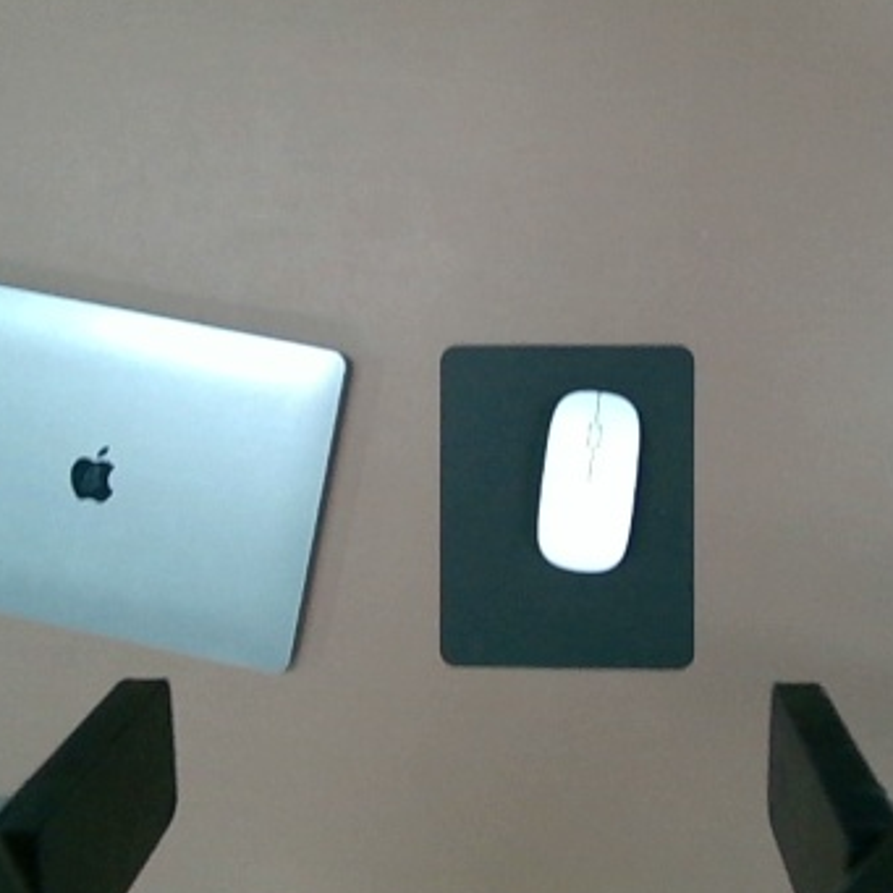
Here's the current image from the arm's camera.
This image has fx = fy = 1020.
Query: How much jaw opening does the mouse require, in centimetres? Just the number.
Result: 6.0
Query: Give me a length estimate for the mouse. Report lengths in centimetres. Just the number.
Result: 11.7
Query: How much is the distance from the silver laptop at [98, 470] to the mouse at [593, 446], in centimetres? Just the number.
Result: 32.4
